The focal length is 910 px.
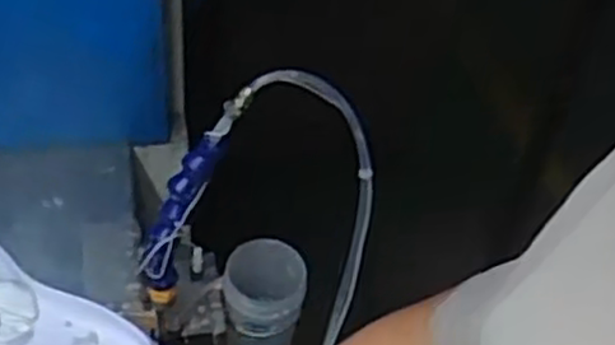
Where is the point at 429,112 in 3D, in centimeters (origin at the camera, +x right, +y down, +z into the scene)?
(16.6, -8.1, 123.4)

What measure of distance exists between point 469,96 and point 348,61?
27.8cm

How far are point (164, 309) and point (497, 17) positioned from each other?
614 mm

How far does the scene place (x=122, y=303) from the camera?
2.462ft

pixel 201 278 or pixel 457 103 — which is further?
pixel 457 103

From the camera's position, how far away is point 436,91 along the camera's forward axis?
1.211 metres

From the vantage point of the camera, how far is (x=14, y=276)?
71.8cm

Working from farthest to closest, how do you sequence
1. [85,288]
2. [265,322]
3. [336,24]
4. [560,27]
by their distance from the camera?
1. [560,27]
2. [336,24]
3. [265,322]
4. [85,288]

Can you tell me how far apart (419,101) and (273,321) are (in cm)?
46.8

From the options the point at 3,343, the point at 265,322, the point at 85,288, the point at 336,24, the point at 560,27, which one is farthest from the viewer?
the point at 560,27

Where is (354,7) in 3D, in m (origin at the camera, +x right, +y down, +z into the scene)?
(0.050, -0.176, 0.962)

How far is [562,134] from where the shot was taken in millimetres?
1446

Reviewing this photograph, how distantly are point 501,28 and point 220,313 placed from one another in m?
0.584

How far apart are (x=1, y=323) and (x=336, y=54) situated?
50.1cm

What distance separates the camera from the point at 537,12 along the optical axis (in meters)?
1.196

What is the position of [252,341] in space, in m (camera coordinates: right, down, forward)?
(-0.052, 0.160, 0.857)

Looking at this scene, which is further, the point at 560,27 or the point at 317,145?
the point at 560,27

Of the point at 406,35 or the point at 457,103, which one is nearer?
the point at 406,35

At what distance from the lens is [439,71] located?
1181mm

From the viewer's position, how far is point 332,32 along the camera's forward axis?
98.6 cm

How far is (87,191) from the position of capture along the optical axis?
33.69 inches

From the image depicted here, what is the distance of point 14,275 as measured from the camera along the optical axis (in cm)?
71.8

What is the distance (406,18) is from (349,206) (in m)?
0.263
